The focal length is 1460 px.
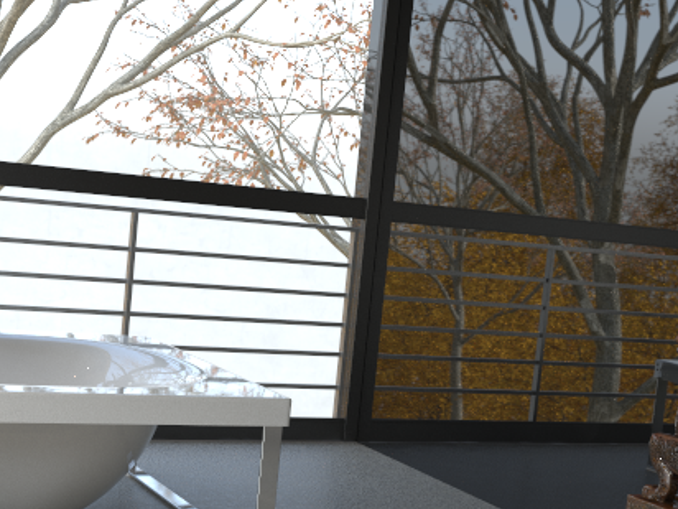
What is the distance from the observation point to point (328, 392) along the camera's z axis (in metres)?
8.44

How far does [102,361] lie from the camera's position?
5.06 metres

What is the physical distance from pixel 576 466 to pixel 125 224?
347cm

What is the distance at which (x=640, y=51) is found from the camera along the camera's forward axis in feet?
15.7

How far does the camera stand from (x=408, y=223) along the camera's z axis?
6.19m

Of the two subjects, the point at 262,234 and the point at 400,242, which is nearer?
the point at 400,242

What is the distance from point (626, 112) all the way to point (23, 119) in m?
3.65

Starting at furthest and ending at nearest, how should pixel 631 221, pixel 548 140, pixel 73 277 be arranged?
pixel 73 277 > pixel 548 140 > pixel 631 221

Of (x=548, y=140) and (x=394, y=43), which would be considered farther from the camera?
(x=394, y=43)

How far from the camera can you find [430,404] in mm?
5910

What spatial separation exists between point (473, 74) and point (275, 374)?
2945 mm

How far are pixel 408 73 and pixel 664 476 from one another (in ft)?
14.8

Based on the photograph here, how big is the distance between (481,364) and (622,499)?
1.03 meters

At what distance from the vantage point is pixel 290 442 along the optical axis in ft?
20.8

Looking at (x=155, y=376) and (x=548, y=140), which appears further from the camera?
(x=548, y=140)

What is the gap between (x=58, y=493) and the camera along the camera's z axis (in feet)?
14.2

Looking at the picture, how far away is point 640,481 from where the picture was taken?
15.1 ft

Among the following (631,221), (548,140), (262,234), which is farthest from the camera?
(262,234)

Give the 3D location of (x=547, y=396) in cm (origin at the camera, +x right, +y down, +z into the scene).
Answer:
(74, 50, 514)

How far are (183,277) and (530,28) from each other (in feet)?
10.1

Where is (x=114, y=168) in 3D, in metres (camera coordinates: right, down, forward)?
(-1.14, -0.43, 7.63)

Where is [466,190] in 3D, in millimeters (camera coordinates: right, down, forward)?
(505, -253, 5765)

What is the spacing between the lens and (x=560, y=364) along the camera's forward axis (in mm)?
5078
